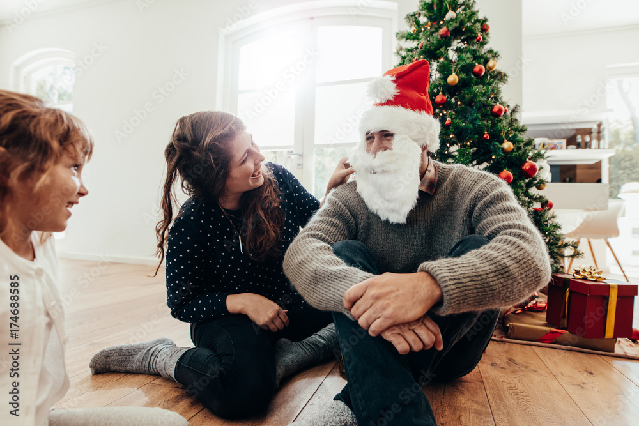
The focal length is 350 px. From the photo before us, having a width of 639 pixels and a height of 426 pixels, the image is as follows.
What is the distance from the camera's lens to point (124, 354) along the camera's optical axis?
3.64ft

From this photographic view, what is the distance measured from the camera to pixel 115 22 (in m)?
3.60

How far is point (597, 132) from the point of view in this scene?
3.72 m

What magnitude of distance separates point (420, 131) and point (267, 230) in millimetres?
545

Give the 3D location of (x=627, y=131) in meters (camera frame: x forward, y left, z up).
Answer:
(3.84, -3.36, 0.89)

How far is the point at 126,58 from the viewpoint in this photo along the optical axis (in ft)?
11.6

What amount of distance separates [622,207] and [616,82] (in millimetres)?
1843

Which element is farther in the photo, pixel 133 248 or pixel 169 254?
pixel 133 248

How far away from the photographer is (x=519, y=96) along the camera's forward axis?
2348mm

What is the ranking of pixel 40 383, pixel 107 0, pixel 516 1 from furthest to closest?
pixel 107 0
pixel 516 1
pixel 40 383

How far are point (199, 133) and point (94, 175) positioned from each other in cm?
333

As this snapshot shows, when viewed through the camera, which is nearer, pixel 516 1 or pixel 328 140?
pixel 516 1

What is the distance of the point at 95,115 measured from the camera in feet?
12.1

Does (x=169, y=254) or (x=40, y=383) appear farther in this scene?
(x=169, y=254)

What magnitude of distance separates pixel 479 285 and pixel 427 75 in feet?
2.40

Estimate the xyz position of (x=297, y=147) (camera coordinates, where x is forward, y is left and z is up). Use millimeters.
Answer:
(3152, 197, 583)

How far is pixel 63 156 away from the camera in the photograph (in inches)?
20.7

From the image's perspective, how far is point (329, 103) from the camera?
10.1 ft

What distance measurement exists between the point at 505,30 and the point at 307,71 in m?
1.55

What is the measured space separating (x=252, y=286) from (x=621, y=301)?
1.39 meters

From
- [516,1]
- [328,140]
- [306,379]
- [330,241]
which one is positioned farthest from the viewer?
[328,140]

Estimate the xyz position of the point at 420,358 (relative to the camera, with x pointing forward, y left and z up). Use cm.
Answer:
(76, -22, -31)

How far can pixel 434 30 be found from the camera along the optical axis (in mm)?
1815
